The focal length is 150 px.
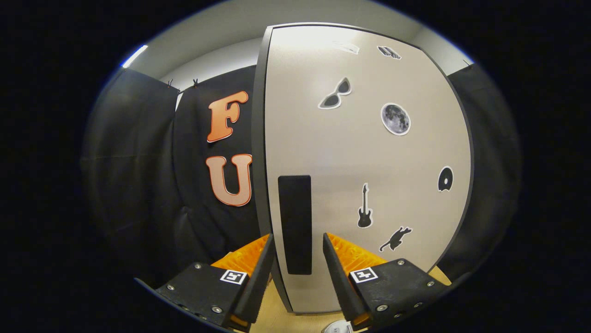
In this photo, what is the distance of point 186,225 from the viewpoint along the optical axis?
64.6cm

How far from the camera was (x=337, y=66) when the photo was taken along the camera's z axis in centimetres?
14.8

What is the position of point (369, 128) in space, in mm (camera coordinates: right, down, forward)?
(79, -57, 153)

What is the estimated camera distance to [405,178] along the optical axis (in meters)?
0.15

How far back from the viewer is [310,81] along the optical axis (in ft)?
0.51

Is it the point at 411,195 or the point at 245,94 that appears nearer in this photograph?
the point at 411,195

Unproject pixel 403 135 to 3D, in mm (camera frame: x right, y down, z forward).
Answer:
(127, -52, 149)

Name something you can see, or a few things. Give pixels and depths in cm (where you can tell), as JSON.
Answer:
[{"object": "moon", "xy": [396, 119], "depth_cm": 14.7}, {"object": "guitar", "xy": [364, 206]}, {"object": "cat", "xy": [396, 238]}]

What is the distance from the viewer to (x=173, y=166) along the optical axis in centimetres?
66.0

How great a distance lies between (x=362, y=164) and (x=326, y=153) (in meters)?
0.04

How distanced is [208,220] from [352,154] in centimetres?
88.3

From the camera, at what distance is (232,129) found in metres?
0.66

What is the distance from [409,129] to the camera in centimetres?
14.7

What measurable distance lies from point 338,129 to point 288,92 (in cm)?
7.9

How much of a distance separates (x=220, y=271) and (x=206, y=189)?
0.78 m

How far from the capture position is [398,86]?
0.14 meters

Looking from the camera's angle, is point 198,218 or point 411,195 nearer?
point 411,195
